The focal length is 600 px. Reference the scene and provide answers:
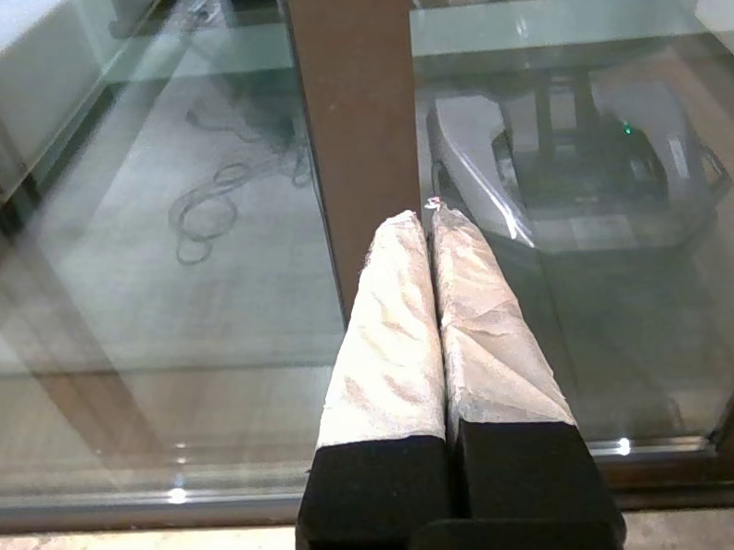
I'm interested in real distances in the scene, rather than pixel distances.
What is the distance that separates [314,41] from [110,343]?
21.99 inches

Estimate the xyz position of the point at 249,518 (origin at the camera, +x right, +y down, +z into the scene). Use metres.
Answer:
(-0.207, 0.430, 1.072)

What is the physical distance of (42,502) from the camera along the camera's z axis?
1119mm

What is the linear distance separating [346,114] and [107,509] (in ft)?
3.255

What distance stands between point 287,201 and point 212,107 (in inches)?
4.59

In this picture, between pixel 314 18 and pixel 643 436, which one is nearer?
pixel 314 18

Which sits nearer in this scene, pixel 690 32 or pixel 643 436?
pixel 690 32

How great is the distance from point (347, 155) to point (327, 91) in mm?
51

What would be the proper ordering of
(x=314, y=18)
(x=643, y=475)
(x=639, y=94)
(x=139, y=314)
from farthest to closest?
1. (x=643, y=475)
2. (x=139, y=314)
3. (x=639, y=94)
4. (x=314, y=18)

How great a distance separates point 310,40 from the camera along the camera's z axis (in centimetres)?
35.5

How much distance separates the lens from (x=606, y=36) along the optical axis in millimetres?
446

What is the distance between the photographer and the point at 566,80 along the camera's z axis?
47.6 centimetres

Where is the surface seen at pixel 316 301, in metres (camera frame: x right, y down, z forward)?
(-0.059, 0.030, 0.698)

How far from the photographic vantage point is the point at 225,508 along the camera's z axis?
106.2cm

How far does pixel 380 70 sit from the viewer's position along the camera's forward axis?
0.371 meters

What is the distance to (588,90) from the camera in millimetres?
483

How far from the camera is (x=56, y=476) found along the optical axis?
1.113 m

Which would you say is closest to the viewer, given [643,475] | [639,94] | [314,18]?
[314,18]

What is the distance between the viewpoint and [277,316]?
0.723 m

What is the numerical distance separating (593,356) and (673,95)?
406 mm

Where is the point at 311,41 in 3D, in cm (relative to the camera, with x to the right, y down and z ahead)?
(-3.3, -13.9, 35.5)

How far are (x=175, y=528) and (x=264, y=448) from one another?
0.293 meters

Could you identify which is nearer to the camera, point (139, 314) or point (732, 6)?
point (732, 6)
